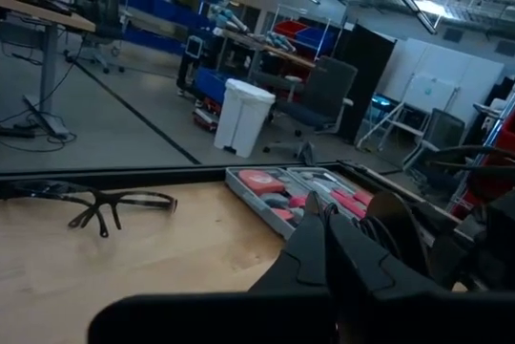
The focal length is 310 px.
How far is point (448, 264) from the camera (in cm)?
25.8
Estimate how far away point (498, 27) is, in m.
3.918
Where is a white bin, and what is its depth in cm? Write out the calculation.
Position in the image: (247, 99)
Opposite edges: (221, 111), (262, 126)
Size in pixels = √((262 − 221)² + (126 − 111)²) = 44 px
Physical size ≈ 38.1 cm
Depth = focal length × physical size / size in pixels = 310 × 38.1 / 44 = 268.4 cm
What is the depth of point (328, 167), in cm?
70.4
